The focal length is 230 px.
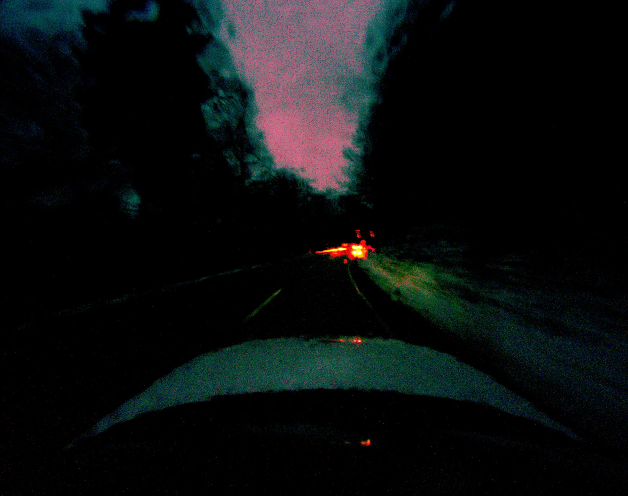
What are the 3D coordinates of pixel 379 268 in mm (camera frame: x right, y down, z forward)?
(3890, 1403, 15074)

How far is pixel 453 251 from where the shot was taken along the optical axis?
7.97 metres

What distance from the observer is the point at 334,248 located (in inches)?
2402

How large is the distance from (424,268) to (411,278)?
25.4 inches

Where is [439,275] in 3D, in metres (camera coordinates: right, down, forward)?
(3.95, 0.93, 7.67)

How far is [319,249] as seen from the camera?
5293 centimetres

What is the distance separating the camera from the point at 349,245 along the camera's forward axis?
60965mm

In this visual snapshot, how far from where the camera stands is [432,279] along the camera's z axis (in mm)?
7797

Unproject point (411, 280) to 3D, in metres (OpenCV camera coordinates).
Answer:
(3.55, 1.27, 8.95)

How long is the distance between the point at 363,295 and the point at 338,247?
5698 cm

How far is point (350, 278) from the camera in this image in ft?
37.1

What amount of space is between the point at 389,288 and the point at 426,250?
3.09m

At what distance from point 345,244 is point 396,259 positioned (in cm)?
5856

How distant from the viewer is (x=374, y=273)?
509 inches

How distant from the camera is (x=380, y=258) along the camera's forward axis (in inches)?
709

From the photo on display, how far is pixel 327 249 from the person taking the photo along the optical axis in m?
59.0

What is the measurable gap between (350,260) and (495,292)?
19.2 meters
